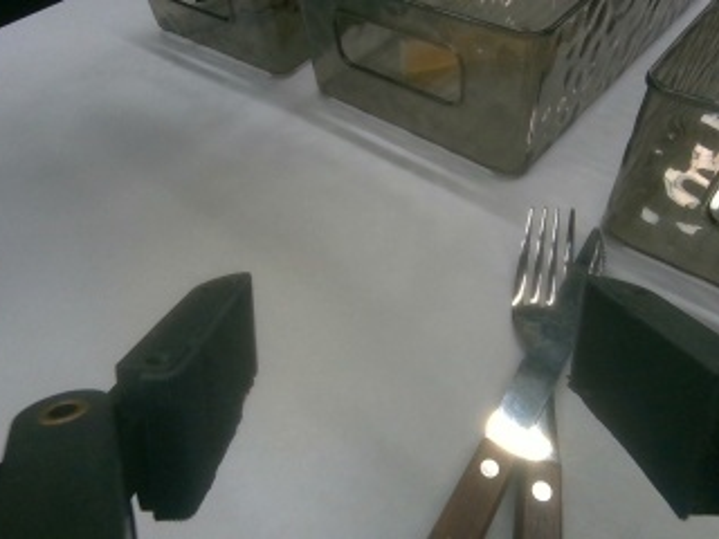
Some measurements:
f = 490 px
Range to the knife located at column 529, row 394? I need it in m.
about 0.17 meters
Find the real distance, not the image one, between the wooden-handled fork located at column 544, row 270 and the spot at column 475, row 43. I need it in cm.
about 10 centimeters
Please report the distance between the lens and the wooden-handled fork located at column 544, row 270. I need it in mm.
about 212 millimeters
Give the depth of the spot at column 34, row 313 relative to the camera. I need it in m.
about 0.23 meters
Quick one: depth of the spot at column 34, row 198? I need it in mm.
about 287 millimeters
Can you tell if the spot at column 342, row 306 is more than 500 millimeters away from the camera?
no
